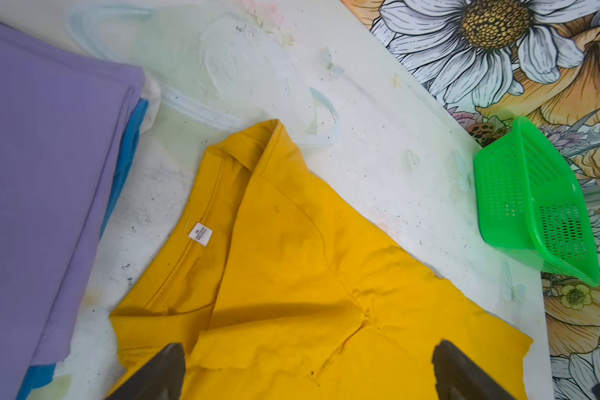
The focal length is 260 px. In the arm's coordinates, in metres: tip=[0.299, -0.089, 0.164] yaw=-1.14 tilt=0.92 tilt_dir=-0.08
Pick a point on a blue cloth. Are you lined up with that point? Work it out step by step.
Blue cloth: pixel (127, 149)
Where the gripper would land if lowered vertically: (214, 326)
Offset right in the image ≈ -0.074 m
Offset up in the image ≈ 0.110 m
Image right, in the arm's axes = (cos(yaw), sin(yaw)) = (cos(-1.14), sin(-1.14)) = (0.418, -0.909)
Image up, in the arm's axes = (-sin(yaw), cos(yaw)) = (0.909, 0.418)
Move = offset right × image right + offset up × image up = -0.074 × (0.418, -0.909) + 0.110 × (0.909, 0.418) = (0.069, 0.113) m
Goal = tip + move = (0.299, -0.089) + (0.069, 0.113) = (0.368, 0.024) m
Distance to move = √(0.069² + 0.113²) = 0.132 m
Lined up (within 0.02 m)? 0.132 ≥ 0.02, so no
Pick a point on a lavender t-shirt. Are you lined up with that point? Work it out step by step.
Lavender t-shirt: pixel (31, 169)
Where the gripper would land if lowered vertically: (214, 326)
Offset right in the image ≈ -0.113 m
Offset up in the image ≈ 0.084 m
Image right, in the arm's axes = (cos(yaw), sin(yaw)) = (cos(-1.14), sin(-1.14)) = (0.418, -0.909)
Image up, in the arm's axes = (-sin(yaw), cos(yaw)) = (0.909, 0.418)
Move = offset right × image right + offset up × image up = -0.113 × (0.418, -0.909) + 0.084 × (0.909, 0.418) = (0.029, 0.138) m
Goal = tip + move = (0.299, -0.089) + (0.029, 0.138) = (0.328, 0.049) m
Distance to move = √(0.029² + 0.138²) = 0.141 m
Lined up (within 0.02 m)? 0.141 ≥ 0.02, so no
